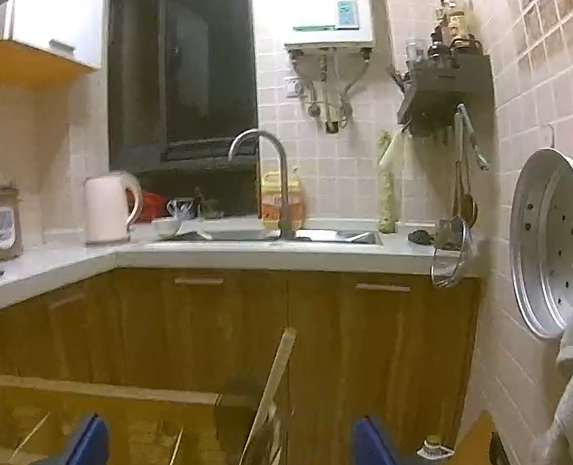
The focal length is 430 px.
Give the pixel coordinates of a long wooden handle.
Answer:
(277, 369)

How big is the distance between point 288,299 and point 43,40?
3.777ft

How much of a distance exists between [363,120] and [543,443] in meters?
1.39

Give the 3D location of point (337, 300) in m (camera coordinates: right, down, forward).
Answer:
(0.136, 0.176, 1.114)

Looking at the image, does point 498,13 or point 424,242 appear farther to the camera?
point 424,242

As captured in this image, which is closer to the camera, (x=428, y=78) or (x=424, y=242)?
(x=428, y=78)

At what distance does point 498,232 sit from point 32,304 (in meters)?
1.10

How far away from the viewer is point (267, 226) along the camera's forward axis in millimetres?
1627

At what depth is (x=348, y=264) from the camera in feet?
3.59

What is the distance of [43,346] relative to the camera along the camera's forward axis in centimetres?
86.9

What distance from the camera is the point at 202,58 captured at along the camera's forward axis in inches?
69.20

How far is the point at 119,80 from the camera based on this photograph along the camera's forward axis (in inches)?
72.17

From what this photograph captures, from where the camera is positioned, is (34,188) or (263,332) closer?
(263,332)

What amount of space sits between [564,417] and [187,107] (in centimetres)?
177.5

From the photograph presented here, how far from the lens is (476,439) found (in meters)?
0.83

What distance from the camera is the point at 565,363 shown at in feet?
1.28

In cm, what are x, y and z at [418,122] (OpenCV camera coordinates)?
(39.1, -33.6, 119.9)

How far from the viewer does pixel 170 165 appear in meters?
1.80
